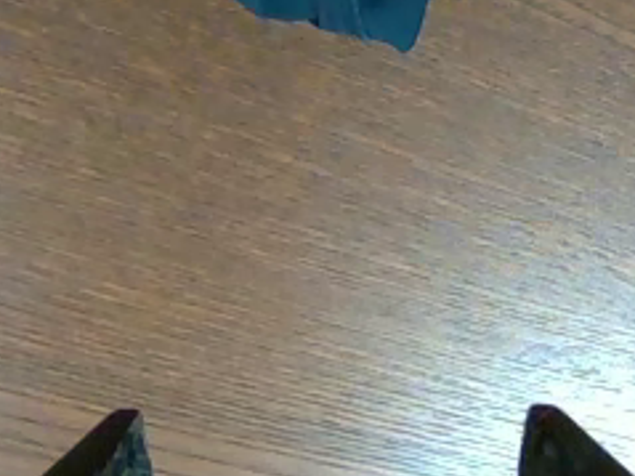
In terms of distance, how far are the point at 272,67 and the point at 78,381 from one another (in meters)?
0.103

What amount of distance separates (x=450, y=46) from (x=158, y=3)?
0.070 m

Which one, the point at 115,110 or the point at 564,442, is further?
the point at 115,110

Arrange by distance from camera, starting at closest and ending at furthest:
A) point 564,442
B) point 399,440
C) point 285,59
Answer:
point 564,442
point 285,59
point 399,440

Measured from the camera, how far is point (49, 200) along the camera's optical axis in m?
0.218

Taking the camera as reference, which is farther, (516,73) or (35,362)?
(35,362)

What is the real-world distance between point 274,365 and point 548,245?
0.081m

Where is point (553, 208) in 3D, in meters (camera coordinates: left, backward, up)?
(-0.062, -0.225, 0.008)

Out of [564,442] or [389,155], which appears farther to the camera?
[389,155]

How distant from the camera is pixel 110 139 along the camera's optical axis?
211 mm

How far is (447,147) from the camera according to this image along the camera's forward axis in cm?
21.6

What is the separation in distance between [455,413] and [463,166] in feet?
0.250

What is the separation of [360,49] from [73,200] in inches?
3.18

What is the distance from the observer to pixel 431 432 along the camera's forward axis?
0.255m

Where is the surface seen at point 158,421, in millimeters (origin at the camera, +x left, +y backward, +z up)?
(44, -248, -50)

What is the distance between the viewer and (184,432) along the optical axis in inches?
9.87

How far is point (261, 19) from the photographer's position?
199 millimetres

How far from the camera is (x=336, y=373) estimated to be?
244 millimetres

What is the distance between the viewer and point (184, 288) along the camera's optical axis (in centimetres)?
23.0

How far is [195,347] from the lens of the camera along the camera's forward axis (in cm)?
23.8

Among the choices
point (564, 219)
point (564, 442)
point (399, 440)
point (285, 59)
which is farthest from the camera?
point (399, 440)

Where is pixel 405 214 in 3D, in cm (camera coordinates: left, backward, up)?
(-2.3, -22.3, 0.7)

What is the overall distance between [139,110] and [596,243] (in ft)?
0.406
